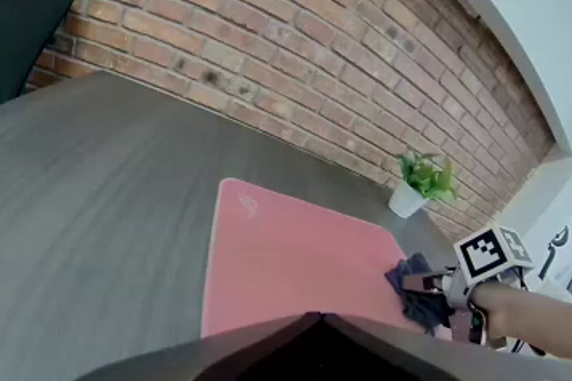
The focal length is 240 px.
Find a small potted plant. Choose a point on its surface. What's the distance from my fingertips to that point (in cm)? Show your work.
Where the fingertips would meet: pixel (337, 310), depth ≈ 11.0 cm
Small potted plant: pixel (425, 180), depth ≈ 68.9 cm
Ahead = object depth - fingertip depth = 68.9 - 11.0 = 57.9 cm
Right of the fingertips ≈ 30.5 cm
Down from the fingertips ≈ -11.2 cm
Straight-line distance = √(ahead² + right² + down²) = √(57.9² + 30.5² + (-11.2)²) = 66.4 cm
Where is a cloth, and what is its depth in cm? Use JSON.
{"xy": [430, 309], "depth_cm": 35.5}
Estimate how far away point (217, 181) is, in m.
0.38
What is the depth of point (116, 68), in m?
0.49
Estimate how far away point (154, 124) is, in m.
0.42
